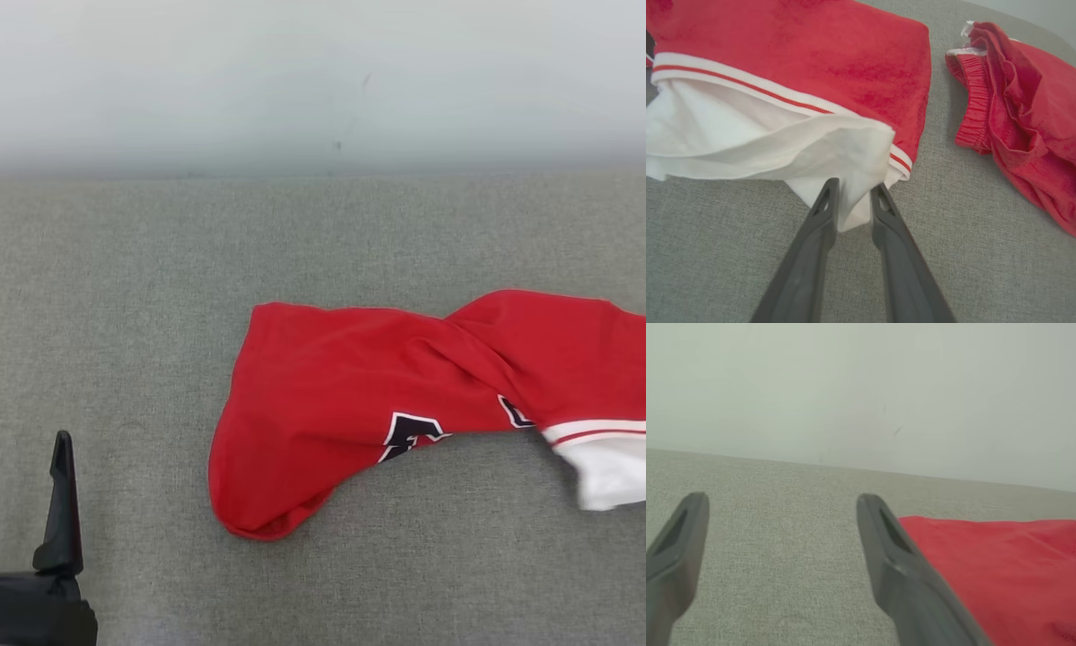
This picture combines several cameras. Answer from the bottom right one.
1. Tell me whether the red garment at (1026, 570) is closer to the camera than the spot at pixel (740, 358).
yes
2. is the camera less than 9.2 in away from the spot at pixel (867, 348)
no
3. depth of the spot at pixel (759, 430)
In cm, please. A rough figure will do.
~59 cm
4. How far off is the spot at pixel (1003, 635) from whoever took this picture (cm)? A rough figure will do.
~23 cm
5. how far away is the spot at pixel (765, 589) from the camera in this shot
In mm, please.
~241 mm
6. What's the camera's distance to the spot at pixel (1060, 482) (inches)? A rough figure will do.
~31 in
